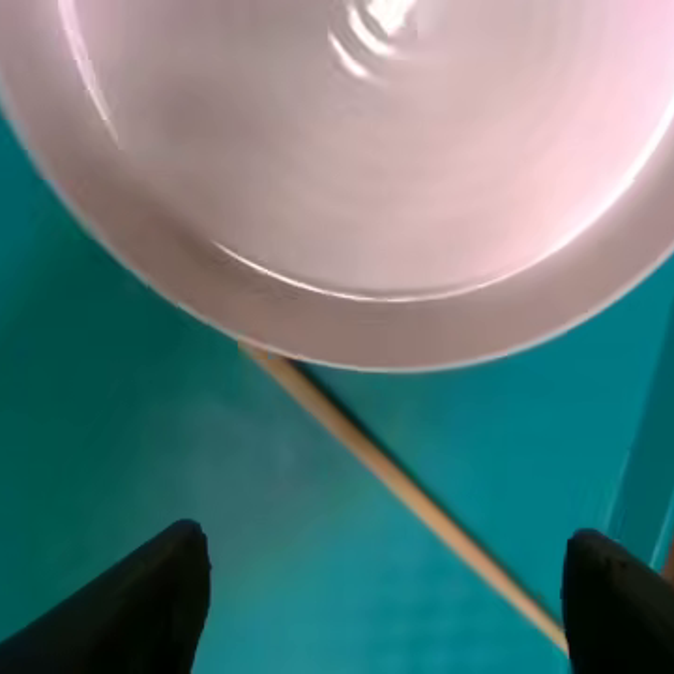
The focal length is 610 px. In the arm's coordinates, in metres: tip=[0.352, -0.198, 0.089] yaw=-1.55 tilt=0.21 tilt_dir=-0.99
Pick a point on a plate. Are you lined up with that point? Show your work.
Plate: at (388, 169)
Going straight down, the gripper lands at: (340, 377)
Error right in the image ≈ 0.015 m
Error up in the image ≈ 0.051 m
Image right, in the arm's axes = (cos(yaw), sin(yaw)) = (cos(-1.55), sin(-1.55)) = (0.021, -1.000)
Image up, in the arm's axes = (-sin(yaw), cos(yaw)) = (1.000, 0.021)
Move = error right × image right + error up × image up = 0.015 × (0.021, -1.000) + 0.051 × (1.000, 0.021) = (0.051, -0.014) m
Target = tip + move = (0.352, -0.198) + (0.051, -0.014) = (0.403, -0.212) m
Length of the move = √(0.051² + (-0.014)²) = 0.053 m
Lined up (within 0.02 m)? 0.053 ≥ 0.02, so no
